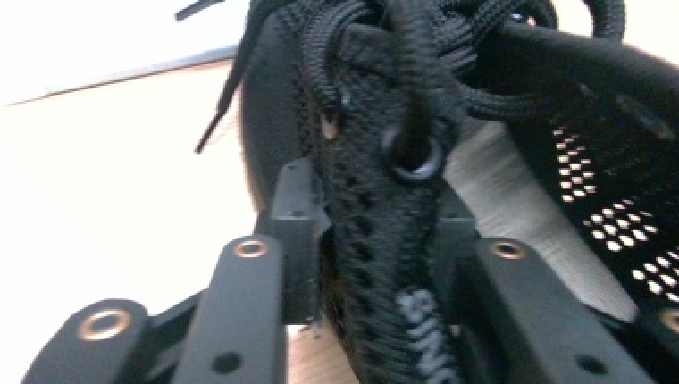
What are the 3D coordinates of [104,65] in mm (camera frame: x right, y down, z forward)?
(-114, -61, 184)

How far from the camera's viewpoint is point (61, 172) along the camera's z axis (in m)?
0.155

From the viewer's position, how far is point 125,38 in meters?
0.194

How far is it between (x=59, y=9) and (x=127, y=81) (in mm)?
63

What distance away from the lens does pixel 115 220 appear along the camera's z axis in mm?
148

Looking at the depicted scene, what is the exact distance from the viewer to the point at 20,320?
12.6 cm

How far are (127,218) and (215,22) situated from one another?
119 millimetres

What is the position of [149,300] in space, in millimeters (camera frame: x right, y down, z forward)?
(-67, 39, 135)

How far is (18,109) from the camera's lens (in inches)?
6.59

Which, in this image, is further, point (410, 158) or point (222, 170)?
point (222, 170)

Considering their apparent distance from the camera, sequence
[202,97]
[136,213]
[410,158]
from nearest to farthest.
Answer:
1. [410,158]
2. [136,213]
3. [202,97]

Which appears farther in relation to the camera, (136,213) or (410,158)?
(136,213)

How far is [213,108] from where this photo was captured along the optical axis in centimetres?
18.0

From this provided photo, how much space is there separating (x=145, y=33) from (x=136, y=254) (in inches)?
4.80

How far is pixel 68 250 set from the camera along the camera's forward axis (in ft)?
0.459

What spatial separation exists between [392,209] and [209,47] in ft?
0.535

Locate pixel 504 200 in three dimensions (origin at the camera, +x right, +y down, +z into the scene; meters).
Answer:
(0.067, 0.004, 0.159)

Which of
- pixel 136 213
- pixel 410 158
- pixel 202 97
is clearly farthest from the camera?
pixel 202 97

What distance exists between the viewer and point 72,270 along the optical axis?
13.6cm

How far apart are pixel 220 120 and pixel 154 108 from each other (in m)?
0.032

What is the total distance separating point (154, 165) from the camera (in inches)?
6.38

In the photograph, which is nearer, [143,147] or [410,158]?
[410,158]
